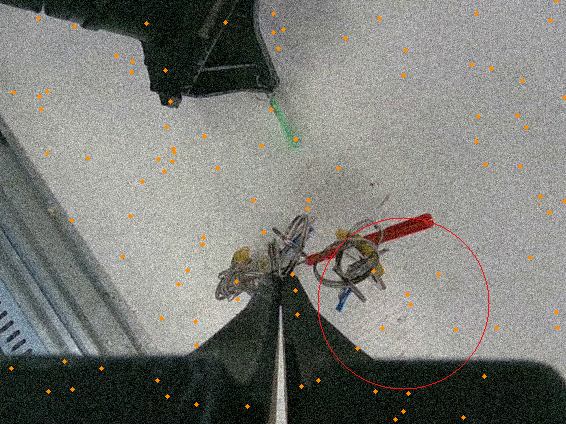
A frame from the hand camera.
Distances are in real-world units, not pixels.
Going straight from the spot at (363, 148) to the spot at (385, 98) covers 44 millimeters.
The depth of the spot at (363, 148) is 348 millimeters.
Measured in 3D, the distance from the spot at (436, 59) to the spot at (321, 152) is 119 millimeters.
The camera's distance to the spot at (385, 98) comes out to 348 millimeters.
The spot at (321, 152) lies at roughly 352 millimeters from the camera.
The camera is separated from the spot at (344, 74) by 354 millimeters.
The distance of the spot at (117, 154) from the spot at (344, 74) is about 209 millimeters.
